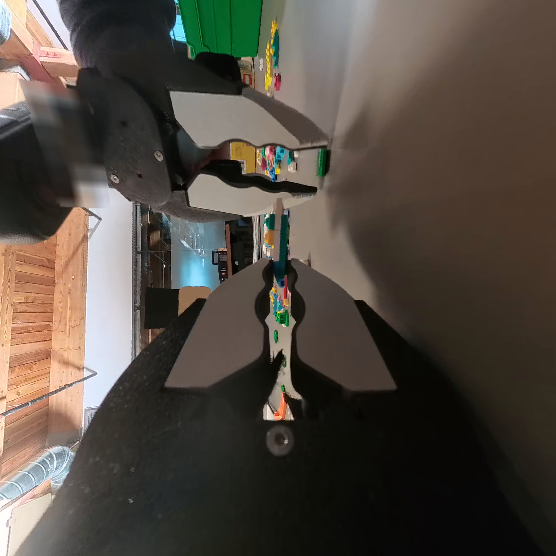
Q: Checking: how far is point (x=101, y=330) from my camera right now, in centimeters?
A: 358.0 cm
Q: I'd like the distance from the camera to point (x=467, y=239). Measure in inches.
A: 2.5 in
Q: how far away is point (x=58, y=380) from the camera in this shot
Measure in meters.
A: 3.306 m
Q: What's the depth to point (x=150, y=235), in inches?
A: 156.4 in
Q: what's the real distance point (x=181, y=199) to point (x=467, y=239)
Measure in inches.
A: 6.7 in
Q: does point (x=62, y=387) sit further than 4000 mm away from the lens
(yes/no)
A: No
